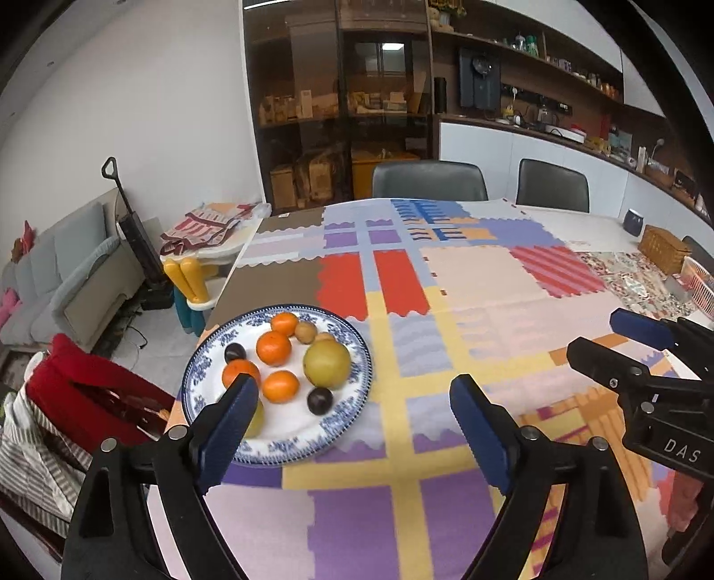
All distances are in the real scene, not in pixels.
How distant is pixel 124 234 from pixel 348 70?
163.6 centimetres

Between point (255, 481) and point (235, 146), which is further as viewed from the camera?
point (235, 146)

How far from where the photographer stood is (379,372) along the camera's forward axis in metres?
0.288

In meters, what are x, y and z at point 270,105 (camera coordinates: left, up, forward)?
(0.410, 0.973, 1.047)

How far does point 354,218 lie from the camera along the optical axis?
2.034 ft

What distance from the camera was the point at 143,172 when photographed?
4.113ft

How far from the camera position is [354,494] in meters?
0.189

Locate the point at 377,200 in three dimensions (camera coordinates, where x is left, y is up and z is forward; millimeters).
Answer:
(-65, 282, 717)

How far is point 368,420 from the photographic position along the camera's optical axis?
244 millimetres

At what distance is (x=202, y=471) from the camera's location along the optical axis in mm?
60

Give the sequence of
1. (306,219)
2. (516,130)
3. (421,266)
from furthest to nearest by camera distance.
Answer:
(516,130)
(306,219)
(421,266)

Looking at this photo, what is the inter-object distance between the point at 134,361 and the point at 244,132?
4.841 ft

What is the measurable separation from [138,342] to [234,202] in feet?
3.563

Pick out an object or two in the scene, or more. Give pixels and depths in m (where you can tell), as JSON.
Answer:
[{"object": "dark jar", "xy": [633, 222]}, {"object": "pink basket", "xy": [701, 281]}, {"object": "wicker box", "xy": [665, 248]}, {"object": "patchwork cloth", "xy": [469, 286], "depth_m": 0.396}, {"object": "large yellow-green fruit", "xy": [327, 364], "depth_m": 0.253}, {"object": "green fruit", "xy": [255, 420]}]

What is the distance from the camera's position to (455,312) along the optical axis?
0.353 meters

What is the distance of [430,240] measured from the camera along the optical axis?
51.9cm

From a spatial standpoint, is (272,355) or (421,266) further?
(421,266)

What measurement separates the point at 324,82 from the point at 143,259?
1554 mm
